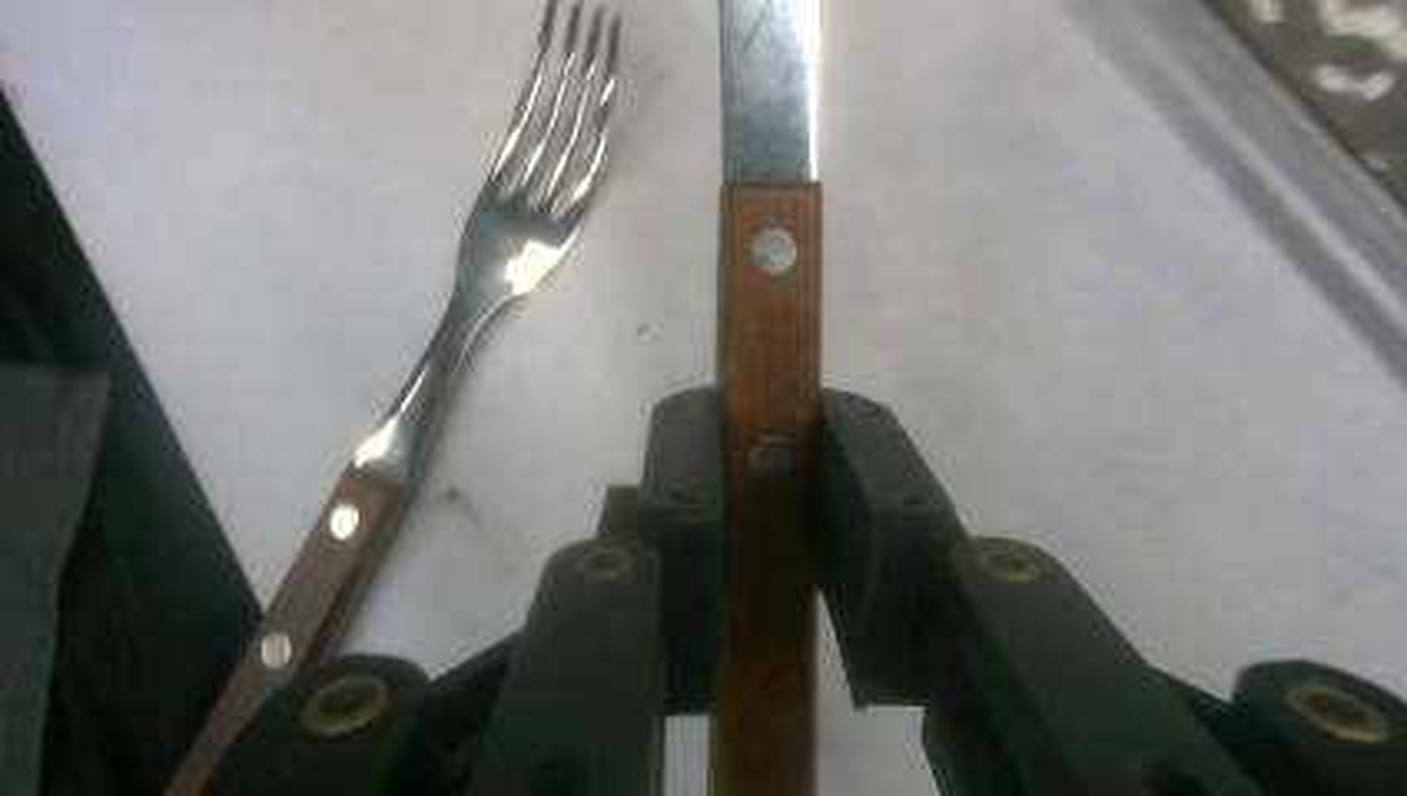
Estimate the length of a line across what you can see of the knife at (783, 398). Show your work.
True size ≈ 1.3 cm
Opposite edges: (719, 397), (822, 399)
Size in pixels = √((822 − 719)² + (399 − 397)²) = 103 px
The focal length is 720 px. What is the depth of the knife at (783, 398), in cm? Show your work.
Distance from the camera = focal length × true size ÷ size in pixels = 720 × 1.3 ÷ 103 = 9.1 cm
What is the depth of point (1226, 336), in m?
0.146
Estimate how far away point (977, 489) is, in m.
0.144
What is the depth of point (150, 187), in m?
0.166
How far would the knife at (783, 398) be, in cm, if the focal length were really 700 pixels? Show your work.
Distance from the camera = focal length × true size ÷ size in pixels = 700 × 1.3 ÷ 103 = 8.8 cm
